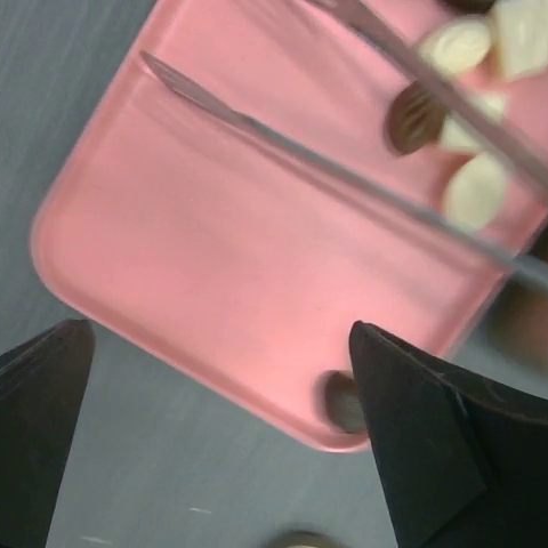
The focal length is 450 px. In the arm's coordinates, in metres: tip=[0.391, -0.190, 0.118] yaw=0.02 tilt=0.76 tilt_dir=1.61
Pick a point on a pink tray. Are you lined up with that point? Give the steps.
Pink tray: at (235, 262)
Spot straight below the gripper: (224, 288)
Offset right in the picture ≈ 0.006 m
Offset up in the picture ≈ 0.015 m
Picture right, in the arm's axes = (cos(yaw), sin(yaw)) = (cos(0.02), sin(0.02)) = (1.000, 0.020)
Picture up, in the arm's axes = (-sin(yaw), cos(yaw)) = (-0.020, 1.000)
Move = offset right × picture right + offset up × picture up = 0.006 × (1.000, 0.020) + 0.015 × (-0.020, 1.000) = (0.006, 0.015) m
Goal = tip + move = (0.391, -0.190) + (0.006, 0.015) = (0.397, -0.175) m
Length of the move = √(0.006² + 0.015²) = 0.016 m
Lined up (within 0.02 m)? 0.016 < 0.02, so yes
